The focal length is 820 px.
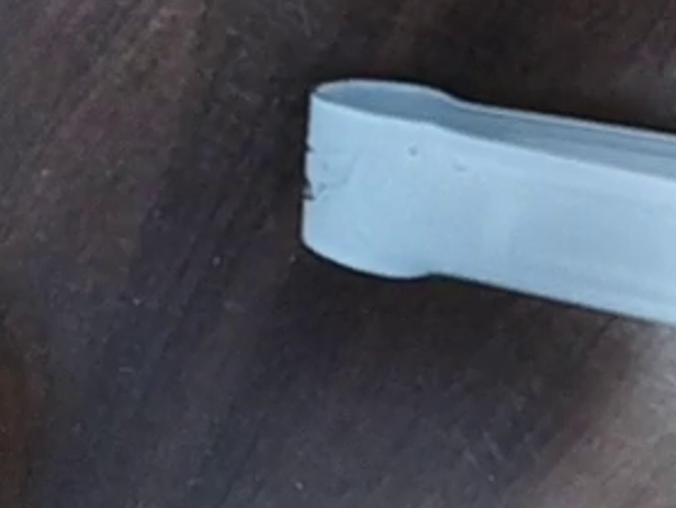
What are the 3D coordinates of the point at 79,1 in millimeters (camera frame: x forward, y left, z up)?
(140, 48, 45)

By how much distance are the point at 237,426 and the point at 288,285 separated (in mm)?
31

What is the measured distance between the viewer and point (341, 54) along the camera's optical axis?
0.444ft

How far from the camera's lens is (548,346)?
0.467ft

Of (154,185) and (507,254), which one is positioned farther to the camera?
(154,185)

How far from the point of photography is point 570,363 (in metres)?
0.14

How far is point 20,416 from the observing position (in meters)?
0.16

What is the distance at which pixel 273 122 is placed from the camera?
0.459 feet

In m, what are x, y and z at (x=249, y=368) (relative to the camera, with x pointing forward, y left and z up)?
(0.152, 0.017, -0.021)

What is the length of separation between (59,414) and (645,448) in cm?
11.7

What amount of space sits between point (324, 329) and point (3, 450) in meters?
0.08

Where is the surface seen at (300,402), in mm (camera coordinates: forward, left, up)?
(153, 7, -28)

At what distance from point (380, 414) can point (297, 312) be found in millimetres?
24

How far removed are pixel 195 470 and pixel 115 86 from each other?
0.07 meters

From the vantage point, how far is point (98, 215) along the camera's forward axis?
150mm

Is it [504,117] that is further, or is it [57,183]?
[57,183]

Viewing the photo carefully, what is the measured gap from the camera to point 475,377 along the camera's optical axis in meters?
0.15

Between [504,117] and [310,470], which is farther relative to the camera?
[310,470]

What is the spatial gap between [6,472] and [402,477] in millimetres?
88

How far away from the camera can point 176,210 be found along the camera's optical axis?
147 millimetres

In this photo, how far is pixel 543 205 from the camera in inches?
4.26
